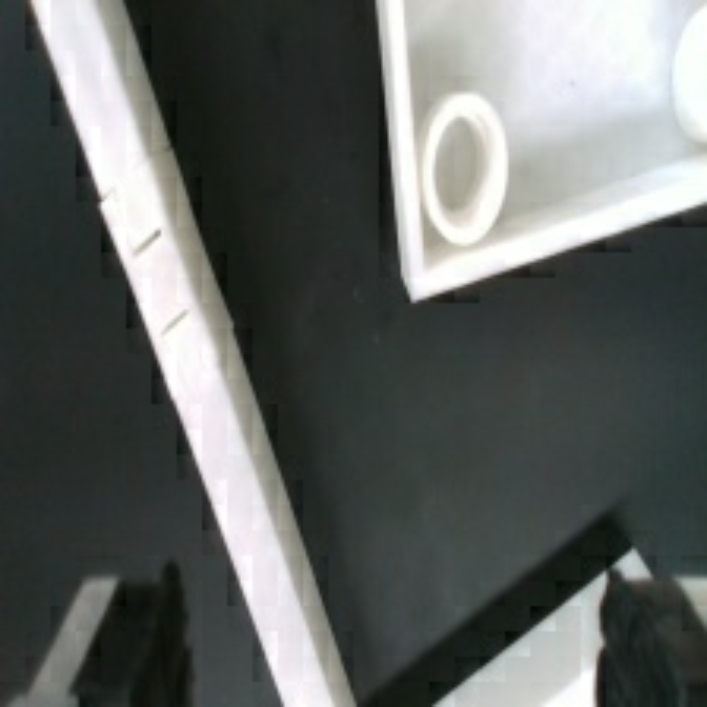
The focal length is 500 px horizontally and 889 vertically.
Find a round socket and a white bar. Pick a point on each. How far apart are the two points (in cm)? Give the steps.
Round socket: at (468, 165), depth ≈ 21.5 cm
White bar: at (190, 348), depth ≈ 19.9 cm
Difference in the image plane ≈ 12.3 cm
Depth difference = 21.5 - 19.9 = 1.6 cm
Straight-line distance = sqrt(difference in the image plane^2 + depth difference^2) = sqrt(12.3^2 + 1.6^2) = 12.4 cm
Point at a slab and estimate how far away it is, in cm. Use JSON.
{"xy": [569, 127], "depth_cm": 21.6}
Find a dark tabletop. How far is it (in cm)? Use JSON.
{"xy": [443, 475], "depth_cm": 24.4}
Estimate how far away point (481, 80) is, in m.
0.211
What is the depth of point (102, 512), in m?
0.239
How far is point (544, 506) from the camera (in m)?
0.249
